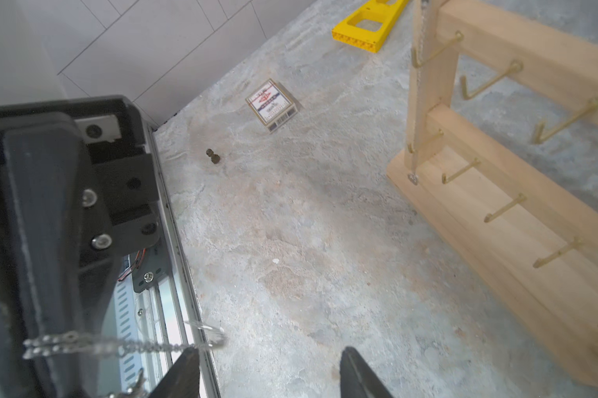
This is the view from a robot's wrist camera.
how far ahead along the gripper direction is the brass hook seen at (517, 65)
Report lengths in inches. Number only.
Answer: 4.0
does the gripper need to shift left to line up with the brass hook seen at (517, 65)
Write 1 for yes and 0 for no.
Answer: 0
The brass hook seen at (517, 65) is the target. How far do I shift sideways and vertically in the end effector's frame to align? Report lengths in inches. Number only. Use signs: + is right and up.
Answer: 5.4, 3.5
